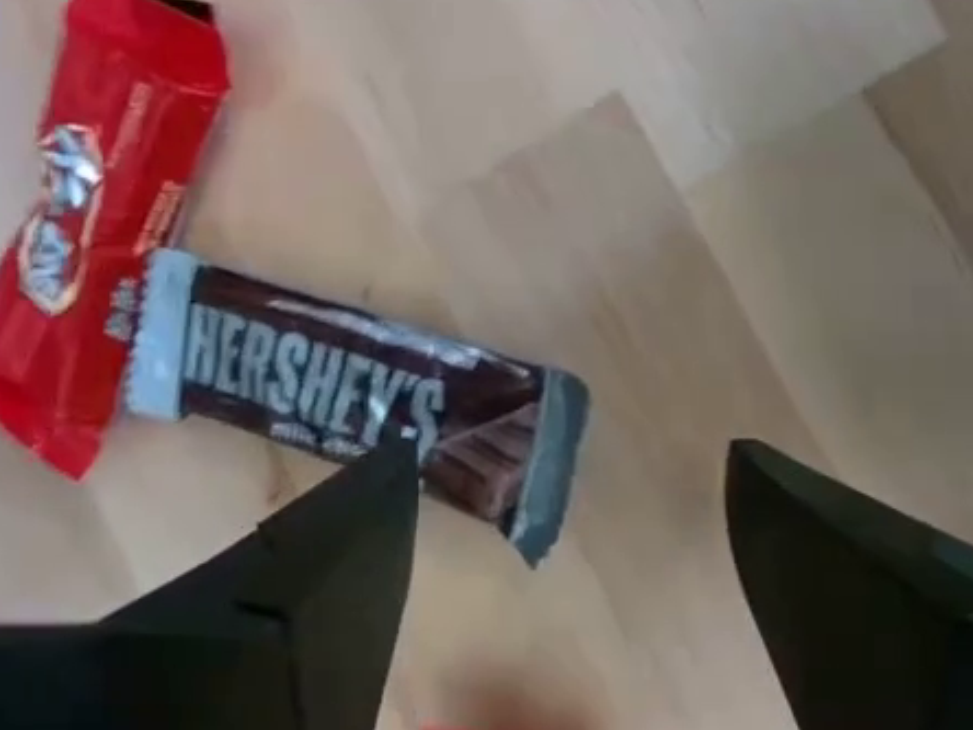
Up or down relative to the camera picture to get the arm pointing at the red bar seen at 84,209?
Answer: Looks like up.
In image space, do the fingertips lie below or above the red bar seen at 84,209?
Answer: The fingertips appear below the red bar seen at 84,209 in the photo.
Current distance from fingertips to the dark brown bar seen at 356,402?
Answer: approx 0.044 meters
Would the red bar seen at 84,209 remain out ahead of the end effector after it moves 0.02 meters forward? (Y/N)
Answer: Y
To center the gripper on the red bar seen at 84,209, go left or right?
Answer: The red bar seen at 84,209? left.
